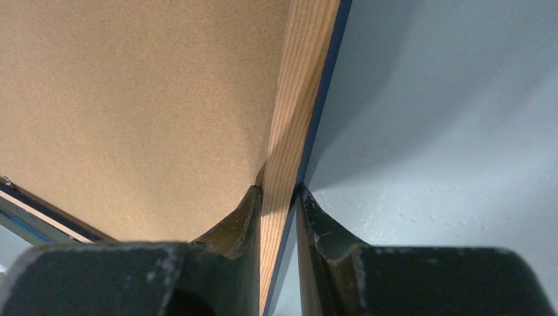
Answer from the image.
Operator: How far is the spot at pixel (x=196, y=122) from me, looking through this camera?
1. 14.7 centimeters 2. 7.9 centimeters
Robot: 1
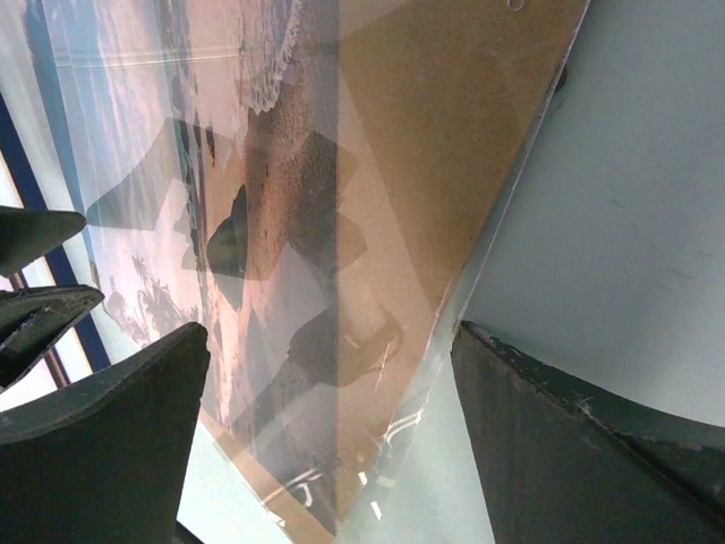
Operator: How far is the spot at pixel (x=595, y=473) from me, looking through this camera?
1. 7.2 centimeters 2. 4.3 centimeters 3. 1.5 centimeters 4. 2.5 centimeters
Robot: 1
